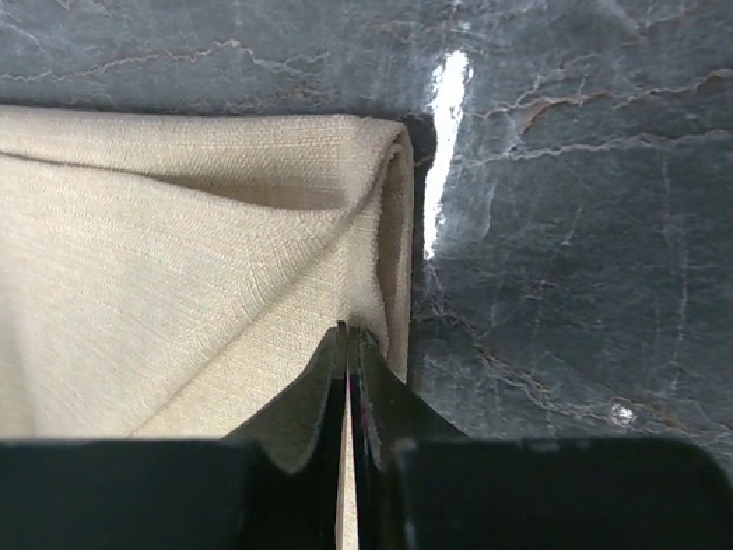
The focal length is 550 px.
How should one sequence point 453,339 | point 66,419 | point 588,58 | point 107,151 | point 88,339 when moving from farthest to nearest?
point 66,419 → point 88,339 → point 107,151 → point 453,339 → point 588,58

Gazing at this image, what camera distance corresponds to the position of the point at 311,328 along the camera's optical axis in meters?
0.155

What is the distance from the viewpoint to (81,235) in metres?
0.192

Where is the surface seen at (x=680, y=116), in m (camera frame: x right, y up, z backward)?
(0.057, 0.029, -0.100)

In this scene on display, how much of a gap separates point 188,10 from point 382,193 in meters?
0.073

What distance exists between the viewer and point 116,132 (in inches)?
6.39

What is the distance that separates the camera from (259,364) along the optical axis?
17.2cm

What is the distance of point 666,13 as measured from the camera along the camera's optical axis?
9.5 centimetres

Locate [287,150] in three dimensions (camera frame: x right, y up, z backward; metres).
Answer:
(-0.020, 0.031, -0.136)

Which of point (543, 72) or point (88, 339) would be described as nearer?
point (543, 72)

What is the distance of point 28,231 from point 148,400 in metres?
0.081

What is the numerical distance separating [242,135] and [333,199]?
0.030m

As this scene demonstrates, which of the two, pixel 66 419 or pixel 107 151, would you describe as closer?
pixel 107 151

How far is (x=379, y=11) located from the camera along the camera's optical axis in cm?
11.8

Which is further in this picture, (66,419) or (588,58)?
(66,419)

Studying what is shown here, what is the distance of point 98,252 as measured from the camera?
19.0 cm

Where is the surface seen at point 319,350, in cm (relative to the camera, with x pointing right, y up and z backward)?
(-1.1, -1.7, -12.5)

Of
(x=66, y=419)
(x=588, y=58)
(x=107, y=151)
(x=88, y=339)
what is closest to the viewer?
(x=588, y=58)

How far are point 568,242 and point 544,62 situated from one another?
0.037 metres

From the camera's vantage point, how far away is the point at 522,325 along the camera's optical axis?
0.426 feet

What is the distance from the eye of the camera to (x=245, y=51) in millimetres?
138

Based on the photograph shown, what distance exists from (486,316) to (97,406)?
6.94 inches

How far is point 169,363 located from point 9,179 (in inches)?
3.73
